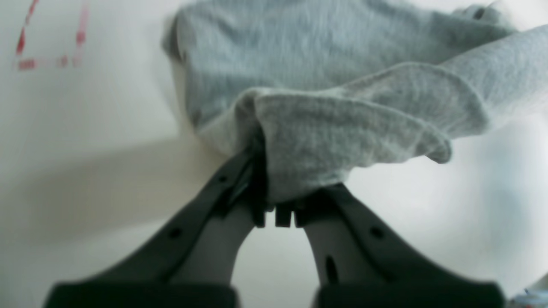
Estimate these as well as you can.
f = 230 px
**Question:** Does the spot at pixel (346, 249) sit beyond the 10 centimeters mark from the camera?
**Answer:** No.

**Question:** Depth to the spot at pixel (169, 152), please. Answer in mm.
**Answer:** 248

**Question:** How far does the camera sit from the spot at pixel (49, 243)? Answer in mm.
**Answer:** 205

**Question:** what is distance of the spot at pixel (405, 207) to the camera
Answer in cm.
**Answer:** 28.3

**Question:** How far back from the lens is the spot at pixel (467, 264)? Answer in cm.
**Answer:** 27.3

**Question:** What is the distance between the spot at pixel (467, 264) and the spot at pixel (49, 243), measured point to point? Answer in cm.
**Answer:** 43.8

